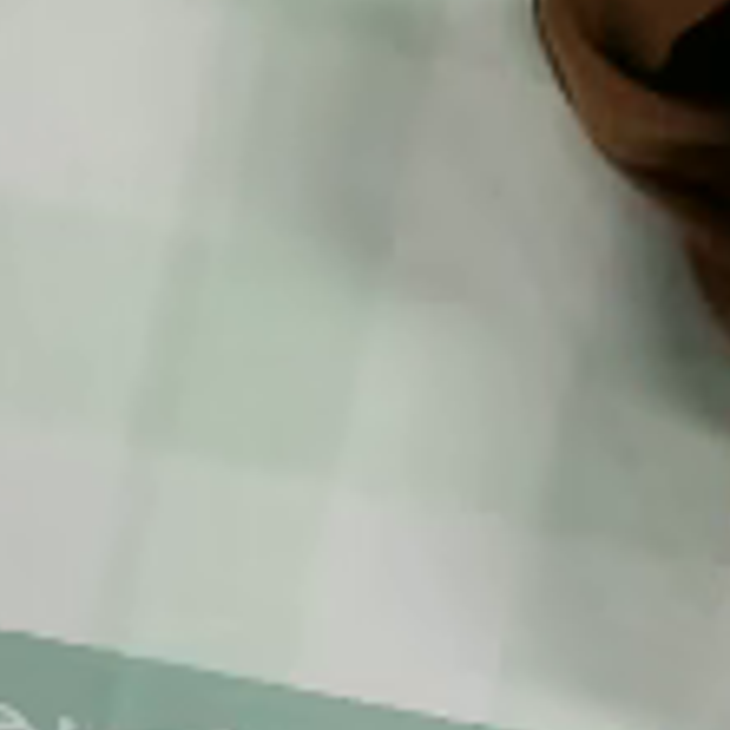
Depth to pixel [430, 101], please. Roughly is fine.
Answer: 29 cm
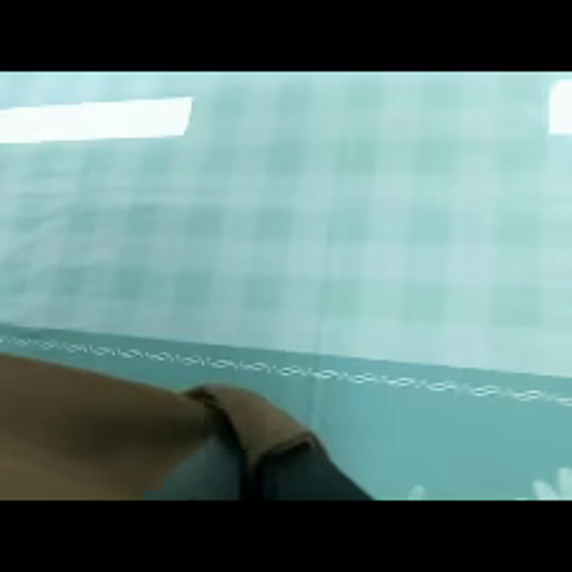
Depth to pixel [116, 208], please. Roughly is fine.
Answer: 68 cm
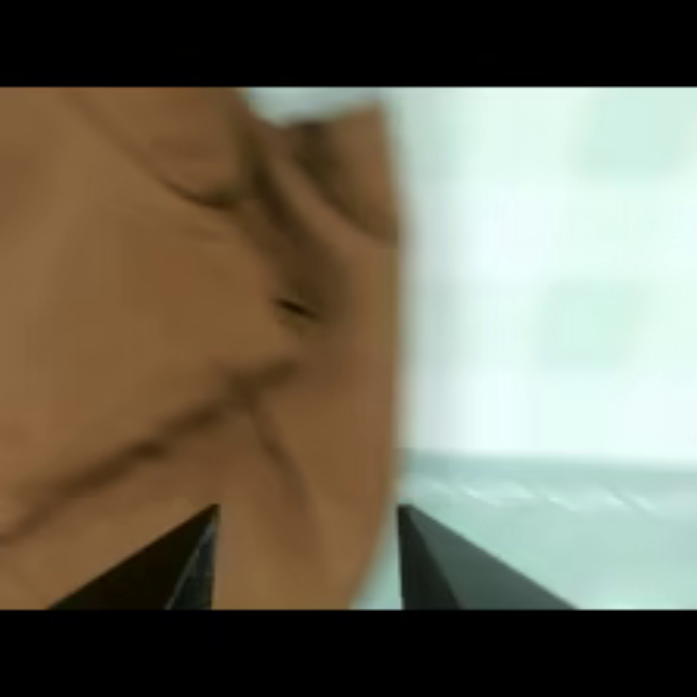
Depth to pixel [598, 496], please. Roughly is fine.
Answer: 32 cm
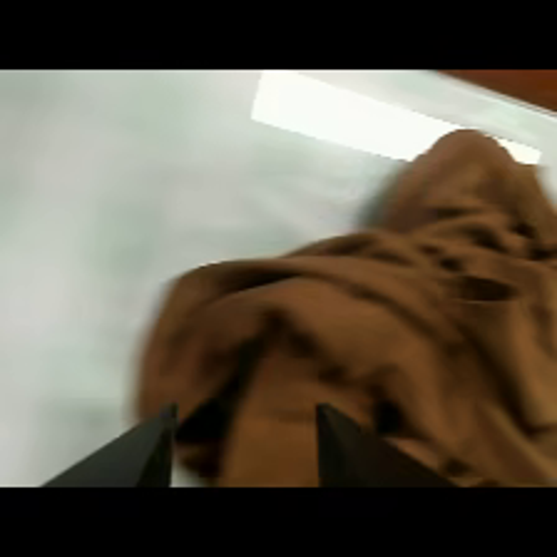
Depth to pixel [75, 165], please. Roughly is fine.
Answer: 33 cm
